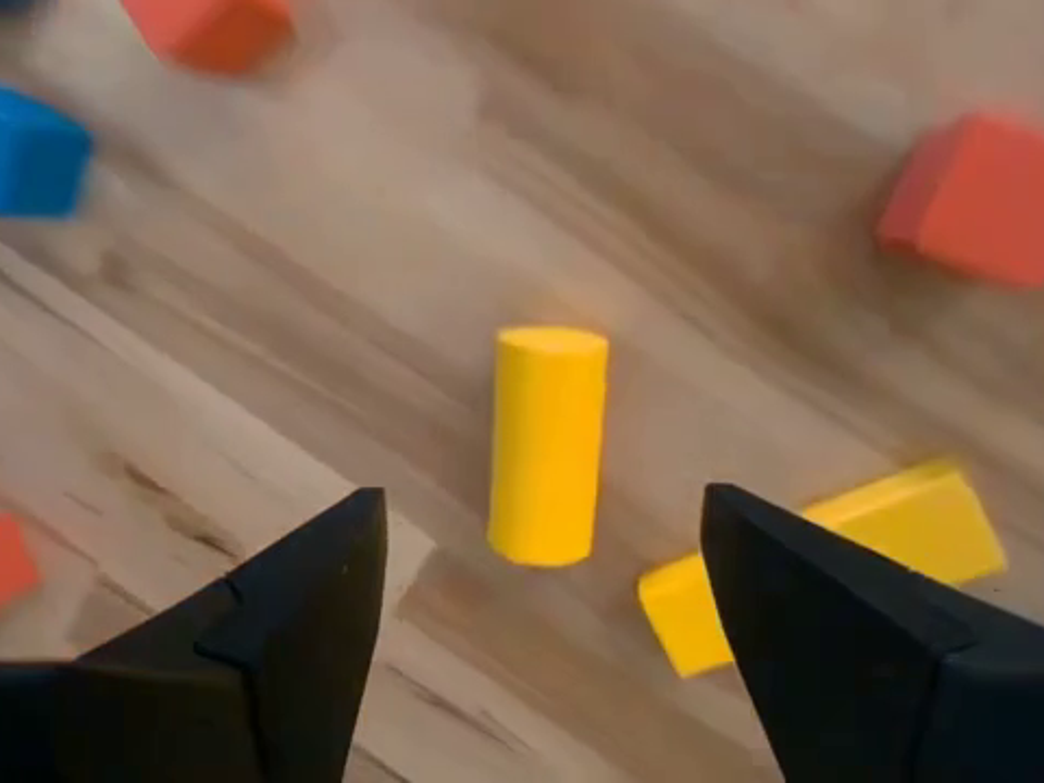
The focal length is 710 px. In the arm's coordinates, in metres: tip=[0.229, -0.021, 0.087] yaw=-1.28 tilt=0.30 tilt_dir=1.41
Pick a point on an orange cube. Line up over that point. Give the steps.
Orange cube: pixel (1001, 185)
Where the gripper would land: (611, 393)
Offset right in the image ~ 0.080 m
Offset up in the image ~ 0.052 m
Image right, in the arm's axes = (cos(yaw), sin(yaw)) = (cos(-1.28), sin(-1.28)) = (0.287, -0.958)
Image up, in the arm's axes = (-sin(yaw), cos(yaw)) = (0.958, 0.287)
Move = offset right * image right + offset up * image up = 0.080 * (0.287, -0.958) + 0.052 * (0.958, 0.287) = (0.073, -0.062) m
Goal = tip + move = (0.229, -0.021) + (0.073, -0.062) = (0.302, -0.083) m
Distance to move = sqrt(0.073**2 + (-0.062)**2) = 0.096 m
Lined up before moving (within 0.02 m)? 0.096 >= 0.02, so no
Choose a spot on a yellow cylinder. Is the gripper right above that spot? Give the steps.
Yellow cylinder: pixel (551, 357)
Where the gripper would land: (611, 393)
Offset right in the image ~ -0.013 m
Offset up in the image ~ 0.011 m
Image right, in the arm's axes = (cos(yaw), sin(yaw)) = (cos(-1.28), sin(-1.28)) = (0.287, -0.958)
Image up, in the arm's axes = (-sin(yaw), cos(yaw)) = (0.958, 0.287)
Move = offset right * image right + offset up * image up = -0.013 * (0.287, -0.958) + 0.011 * (0.958, 0.287) = (0.007, 0.016) m
Goal = tip + move = (0.229, -0.021) + (0.007, 0.016) = (0.236, -0.005) m
Distance to move = sqrt(0.007**2 + 0.016**2) = 0.017 m
Lined up (within 0.02 m)? 0.017 < 0.02, so yes
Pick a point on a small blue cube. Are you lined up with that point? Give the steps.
Small blue cube: pixel (5, 151)
Where the gripper would land: (611, 393)
Offset right in the image ~ -0.170 m
Offset up in the image ~ 0.064 m
Image right, in the arm's axes = (cos(yaw), sin(yaw)) = (cos(-1.28), sin(-1.28)) = (0.287, -0.958)
Image up, in the arm's axes = (-sin(yaw), cos(yaw)) = (0.958, 0.287)
Move = offset right * image right + offset up * image up = -0.170 * (0.287, -0.958) + 0.064 * (0.958, 0.287) = (0.013, 0.181) m
Goal = tip + move = (0.229, -0.021) + (0.013, 0.181) = (0.242, 0.160) m
Distance to move = sqrt(0.013**2 + 0.181**2) = 0.181 m
Lined up (within 0.02 m)? 0.181 >= 0.02, so no
